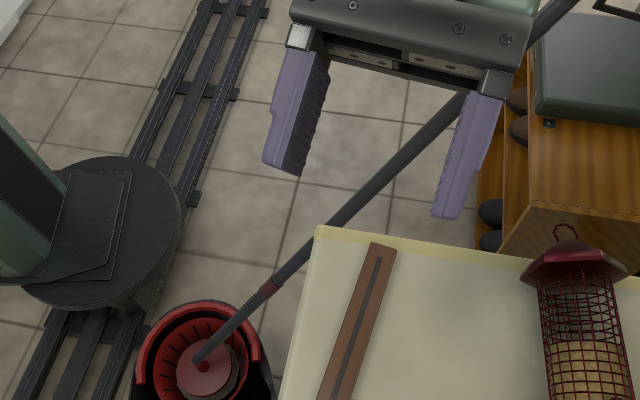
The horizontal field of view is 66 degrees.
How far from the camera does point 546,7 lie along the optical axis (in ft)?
1.535

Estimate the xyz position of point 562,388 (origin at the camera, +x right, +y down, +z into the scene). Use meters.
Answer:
(0.196, 0.152, 0.398)

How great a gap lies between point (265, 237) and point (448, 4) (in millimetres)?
1348

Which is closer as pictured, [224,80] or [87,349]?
[87,349]

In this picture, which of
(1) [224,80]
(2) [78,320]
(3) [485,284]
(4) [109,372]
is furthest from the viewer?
(1) [224,80]

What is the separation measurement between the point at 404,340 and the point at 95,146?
1527 mm

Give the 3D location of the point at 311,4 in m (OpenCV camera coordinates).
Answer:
(-0.003, -0.080, 0.203)

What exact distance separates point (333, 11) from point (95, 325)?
54.23 inches

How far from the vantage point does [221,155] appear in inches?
65.73

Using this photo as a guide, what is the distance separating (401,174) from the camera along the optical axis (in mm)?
1612

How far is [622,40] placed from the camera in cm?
111.9

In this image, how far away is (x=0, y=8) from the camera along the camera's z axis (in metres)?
1.835

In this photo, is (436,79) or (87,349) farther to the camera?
(87,349)

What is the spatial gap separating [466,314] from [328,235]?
163mm

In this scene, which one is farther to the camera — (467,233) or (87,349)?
(467,233)

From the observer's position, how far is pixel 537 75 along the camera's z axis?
3.598ft

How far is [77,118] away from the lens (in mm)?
1769

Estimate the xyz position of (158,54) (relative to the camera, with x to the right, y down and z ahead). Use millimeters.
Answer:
(-629, -567, 1922)

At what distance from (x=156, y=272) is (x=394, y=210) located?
729 mm

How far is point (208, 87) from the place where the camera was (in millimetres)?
1812

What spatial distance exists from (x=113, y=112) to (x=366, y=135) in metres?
0.912

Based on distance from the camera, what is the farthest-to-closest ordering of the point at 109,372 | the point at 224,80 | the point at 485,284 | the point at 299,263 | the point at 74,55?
the point at 74,55 → the point at 224,80 → the point at 109,372 → the point at 299,263 → the point at 485,284

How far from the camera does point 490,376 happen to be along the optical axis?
46.1cm
